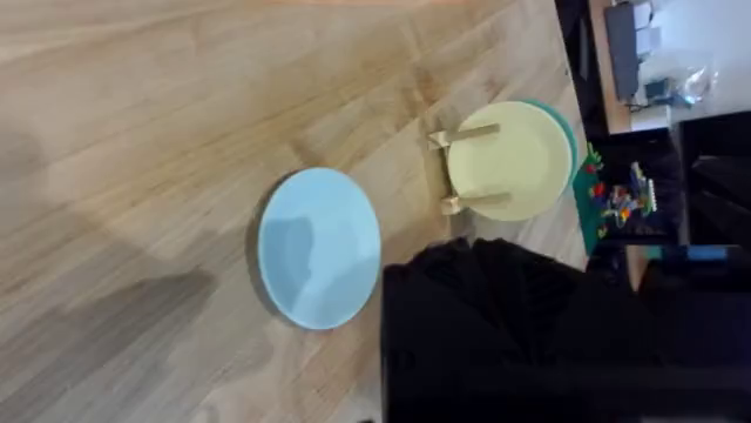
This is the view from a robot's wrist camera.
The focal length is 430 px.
Of the light blue plate at (x=319, y=234) and the pale yellow plate at (x=514, y=162), the camera is closer to the light blue plate.
To fit around the pale yellow plate at (x=514, y=162), the fingers should spread 0.113 m.
In the real scene, the pale yellow plate at (x=514, y=162) and the light blue plate at (x=319, y=234) are separated by 0.210 m, point to point.
